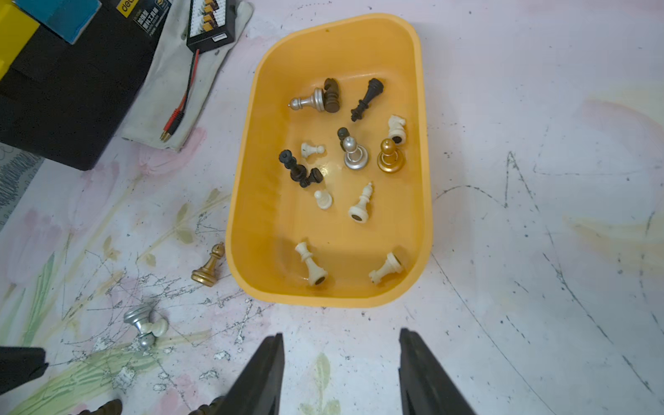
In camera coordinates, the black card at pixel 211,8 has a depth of 40 cm.
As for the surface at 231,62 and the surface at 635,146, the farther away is the surface at 231,62.
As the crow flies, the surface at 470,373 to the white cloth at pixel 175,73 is 48 cm.
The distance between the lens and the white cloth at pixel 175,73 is 40 cm.
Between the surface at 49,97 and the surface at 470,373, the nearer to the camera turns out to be the surface at 470,373.
